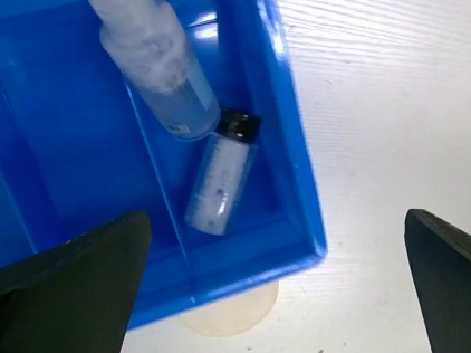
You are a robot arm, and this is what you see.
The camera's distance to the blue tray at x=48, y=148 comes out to 30.2 cm.
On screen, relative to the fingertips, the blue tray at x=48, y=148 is higher.
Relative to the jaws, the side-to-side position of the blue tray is 16.3 cm left.
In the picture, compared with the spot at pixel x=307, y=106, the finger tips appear lower.
